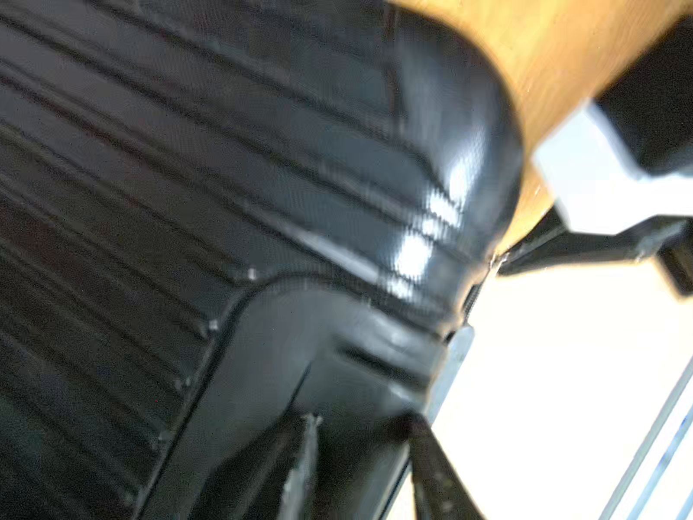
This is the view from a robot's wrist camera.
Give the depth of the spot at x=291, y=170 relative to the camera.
82mm

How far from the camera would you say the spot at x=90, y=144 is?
97mm

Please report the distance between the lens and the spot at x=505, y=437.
273mm

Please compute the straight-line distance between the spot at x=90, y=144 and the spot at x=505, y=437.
351mm

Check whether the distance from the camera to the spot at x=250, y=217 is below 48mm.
no

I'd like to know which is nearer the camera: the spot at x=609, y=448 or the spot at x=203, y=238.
the spot at x=203, y=238

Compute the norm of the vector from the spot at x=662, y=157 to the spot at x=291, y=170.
96mm

